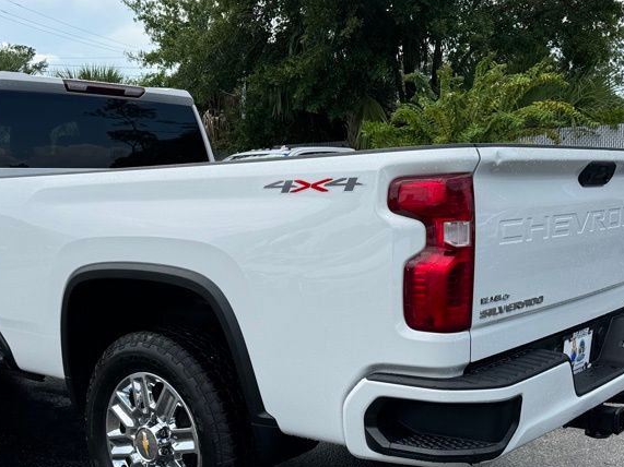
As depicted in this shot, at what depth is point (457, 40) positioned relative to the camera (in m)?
19.7

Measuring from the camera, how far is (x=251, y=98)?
19739 mm

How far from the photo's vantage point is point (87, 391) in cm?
358

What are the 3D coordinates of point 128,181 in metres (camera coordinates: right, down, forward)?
(-0.70, -0.20, 3.31)

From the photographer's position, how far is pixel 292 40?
1904cm

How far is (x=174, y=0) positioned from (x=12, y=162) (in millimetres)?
19857

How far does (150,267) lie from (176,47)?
18364 millimetres

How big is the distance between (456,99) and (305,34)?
6684 millimetres

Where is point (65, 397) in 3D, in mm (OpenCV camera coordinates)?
(-1691, 1126, 5830)

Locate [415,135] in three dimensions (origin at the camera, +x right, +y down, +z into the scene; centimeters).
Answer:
(151, -143, 1321)

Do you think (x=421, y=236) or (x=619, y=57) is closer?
(x=421, y=236)

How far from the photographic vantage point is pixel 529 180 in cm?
300

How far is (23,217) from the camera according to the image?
12.1 ft

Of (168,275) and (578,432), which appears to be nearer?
(168,275)

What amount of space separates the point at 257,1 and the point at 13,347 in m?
16.2

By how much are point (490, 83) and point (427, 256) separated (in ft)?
34.9

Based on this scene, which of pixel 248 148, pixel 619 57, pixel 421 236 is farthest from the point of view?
pixel 619 57

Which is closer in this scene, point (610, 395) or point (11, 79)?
point (610, 395)

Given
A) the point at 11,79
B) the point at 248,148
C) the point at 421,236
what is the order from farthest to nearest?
the point at 248,148 > the point at 11,79 > the point at 421,236

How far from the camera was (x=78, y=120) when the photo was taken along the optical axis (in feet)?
15.7

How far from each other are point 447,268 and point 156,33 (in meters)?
24.0

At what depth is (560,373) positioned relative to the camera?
2968 millimetres

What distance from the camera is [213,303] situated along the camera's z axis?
3.05m
